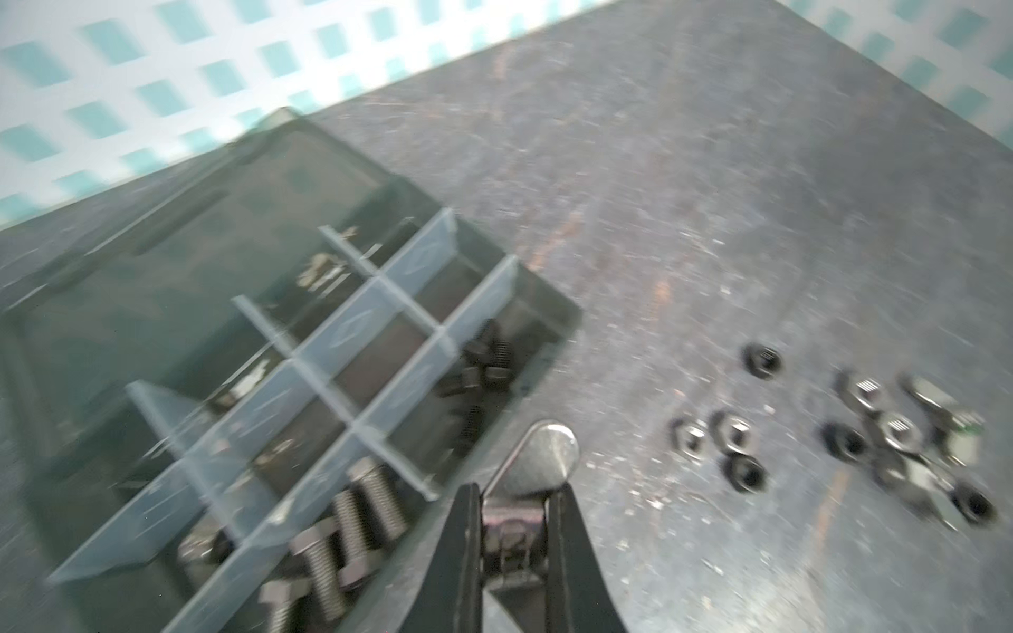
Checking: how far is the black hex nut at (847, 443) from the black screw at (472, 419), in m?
0.265 meters

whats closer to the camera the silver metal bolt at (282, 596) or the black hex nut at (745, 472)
the silver metal bolt

